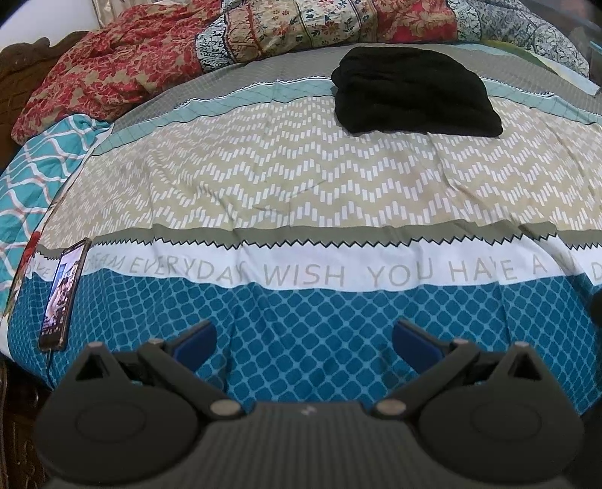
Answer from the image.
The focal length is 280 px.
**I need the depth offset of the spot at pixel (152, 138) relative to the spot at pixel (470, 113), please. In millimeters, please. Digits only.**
133

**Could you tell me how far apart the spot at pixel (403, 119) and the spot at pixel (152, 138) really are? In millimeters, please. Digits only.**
401

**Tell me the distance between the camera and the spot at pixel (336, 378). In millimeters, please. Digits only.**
166

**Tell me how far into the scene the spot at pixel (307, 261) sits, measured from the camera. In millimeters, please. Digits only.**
220

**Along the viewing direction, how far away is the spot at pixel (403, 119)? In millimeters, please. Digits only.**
290

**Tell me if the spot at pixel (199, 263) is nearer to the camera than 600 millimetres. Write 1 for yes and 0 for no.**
1

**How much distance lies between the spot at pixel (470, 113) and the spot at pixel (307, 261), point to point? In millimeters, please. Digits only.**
272

